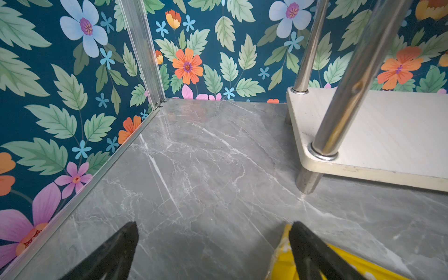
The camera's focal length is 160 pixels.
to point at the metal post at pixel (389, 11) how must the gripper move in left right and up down right 11.2 cm and up 11.2 cm
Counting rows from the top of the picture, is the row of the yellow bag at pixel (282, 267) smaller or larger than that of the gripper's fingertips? larger
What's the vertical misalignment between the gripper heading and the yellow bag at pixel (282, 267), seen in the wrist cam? down 6.1 cm
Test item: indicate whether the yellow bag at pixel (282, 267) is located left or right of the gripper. right
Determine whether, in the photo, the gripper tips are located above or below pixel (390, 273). above
